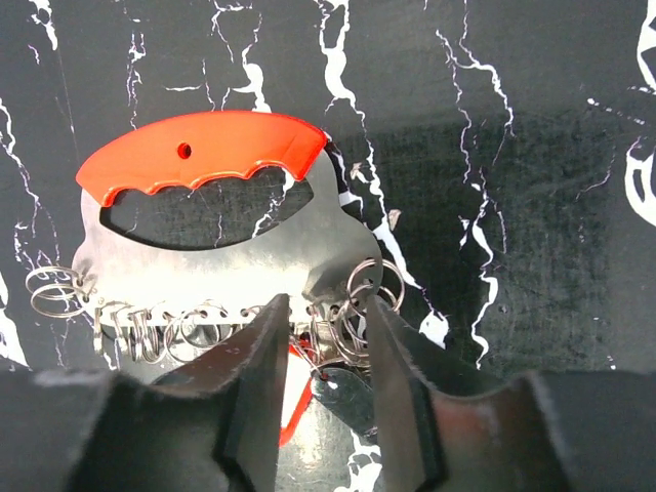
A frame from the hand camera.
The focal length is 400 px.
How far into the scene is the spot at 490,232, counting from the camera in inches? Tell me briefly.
I'd say 6 in.
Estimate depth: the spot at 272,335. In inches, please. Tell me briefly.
Approximately 4 in.
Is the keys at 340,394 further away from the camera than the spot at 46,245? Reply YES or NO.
NO
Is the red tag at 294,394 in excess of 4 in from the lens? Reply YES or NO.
YES
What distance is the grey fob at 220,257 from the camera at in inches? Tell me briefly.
Depth: 7 in.
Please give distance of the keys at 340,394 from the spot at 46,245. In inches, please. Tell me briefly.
Somewhere around 6 in.
